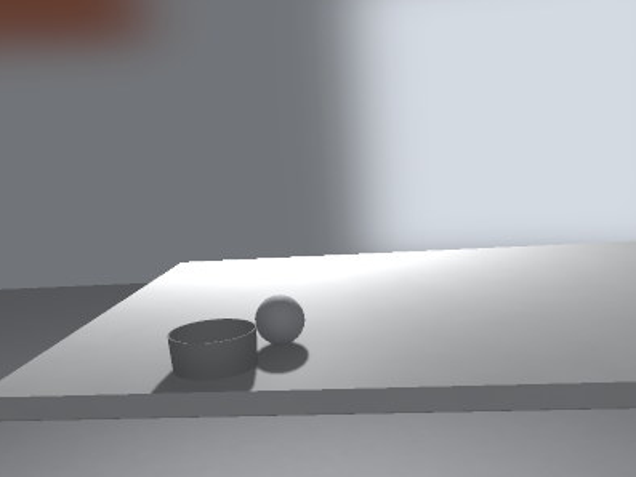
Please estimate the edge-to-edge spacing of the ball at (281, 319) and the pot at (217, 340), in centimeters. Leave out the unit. 2.2
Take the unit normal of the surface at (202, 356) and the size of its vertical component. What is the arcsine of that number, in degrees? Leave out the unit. 2
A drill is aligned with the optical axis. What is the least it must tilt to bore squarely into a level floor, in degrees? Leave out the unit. 81
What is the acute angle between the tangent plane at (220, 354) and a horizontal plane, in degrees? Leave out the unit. 88
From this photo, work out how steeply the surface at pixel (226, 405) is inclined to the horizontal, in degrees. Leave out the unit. 90
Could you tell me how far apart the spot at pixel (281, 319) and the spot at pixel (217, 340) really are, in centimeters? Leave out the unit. 9.1
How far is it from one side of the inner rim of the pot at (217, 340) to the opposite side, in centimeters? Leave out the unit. 10.5
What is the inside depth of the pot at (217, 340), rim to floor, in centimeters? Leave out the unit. 4.0
